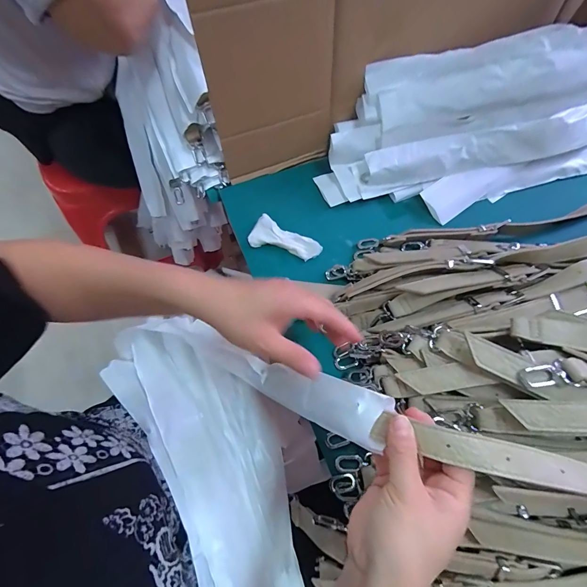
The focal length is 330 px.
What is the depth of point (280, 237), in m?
0.44
